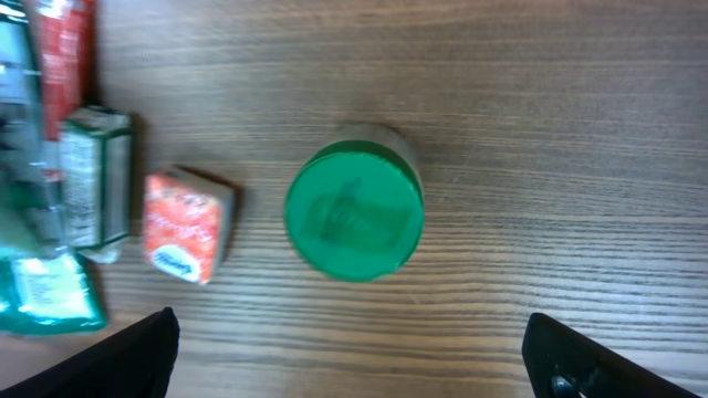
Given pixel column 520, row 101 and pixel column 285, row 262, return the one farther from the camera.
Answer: Pixel column 285, row 262.
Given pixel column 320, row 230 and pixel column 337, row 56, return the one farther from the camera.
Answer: Pixel column 337, row 56.
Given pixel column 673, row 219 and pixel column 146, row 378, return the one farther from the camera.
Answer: Pixel column 673, row 219.
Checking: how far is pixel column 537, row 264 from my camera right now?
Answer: 24.8 centimetres.
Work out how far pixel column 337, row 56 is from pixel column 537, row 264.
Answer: 19.4 centimetres.
